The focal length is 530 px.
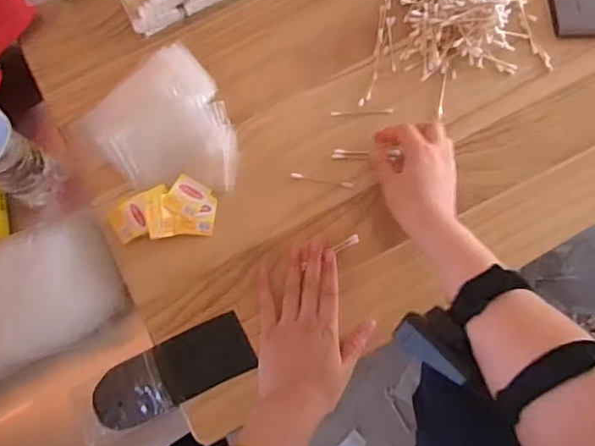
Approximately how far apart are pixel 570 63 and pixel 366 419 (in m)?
0.71

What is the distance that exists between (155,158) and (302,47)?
0.22 meters

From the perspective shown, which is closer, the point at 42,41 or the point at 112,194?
the point at 112,194

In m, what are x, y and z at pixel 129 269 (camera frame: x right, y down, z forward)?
(-0.178, 0.048, 0.561)

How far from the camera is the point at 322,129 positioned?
601 mm

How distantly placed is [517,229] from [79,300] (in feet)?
1.57

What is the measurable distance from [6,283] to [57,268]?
0.168ft

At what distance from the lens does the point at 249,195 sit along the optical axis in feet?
1.91

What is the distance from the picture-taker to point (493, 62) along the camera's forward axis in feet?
2.02

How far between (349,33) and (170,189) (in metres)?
0.28

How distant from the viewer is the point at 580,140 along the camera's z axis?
0.59 meters

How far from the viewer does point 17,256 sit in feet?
1.84

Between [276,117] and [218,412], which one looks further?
[276,117]

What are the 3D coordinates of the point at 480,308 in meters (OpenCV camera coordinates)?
(0.140, 0.065, 0.413)

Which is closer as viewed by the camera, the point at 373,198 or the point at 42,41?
the point at 373,198

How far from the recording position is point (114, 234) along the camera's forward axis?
564 mm

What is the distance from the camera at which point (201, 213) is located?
577 mm

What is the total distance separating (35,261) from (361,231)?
0.35m

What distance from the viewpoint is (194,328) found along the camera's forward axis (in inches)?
21.71

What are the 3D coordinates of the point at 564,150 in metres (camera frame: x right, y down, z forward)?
(0.296, -0.082, 0.590)

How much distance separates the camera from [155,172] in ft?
1.90
